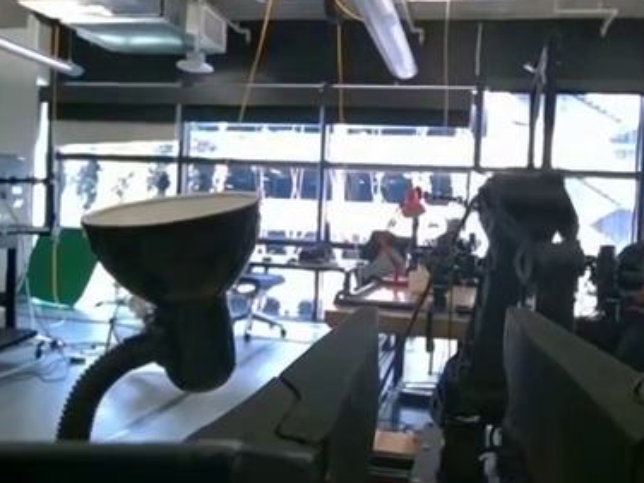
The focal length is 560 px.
the depth at the spot at column 19, row 322?
A. 5.8 m
B. 8.2 m
C. 4.1 m
D. 2.9 m
Answer:
C
From the spot at column 468, row 115, how far is the spot at column 641, row 391?
A. 8.9 m
B. 4.2 m
Answer:
B
Using depth, how far is the spot at column 19, row 322 from the spot at column 341, row 47?
A. 5.0 m
B. 3.0 m
Answer:
B
What's the as-the-crow-flies distance from the spot at column 310, row 204 to the spot at column 384, row 31?
A. 3.3 m
B. 1.5 m
Answer:
B
Which is nearer to the camera, would you say: the spot at column 50, row 411 or the spot at column 641, row 391?
A. the spot at column 50, row 411
B. the spot at column 641, row 391
Answer:
B
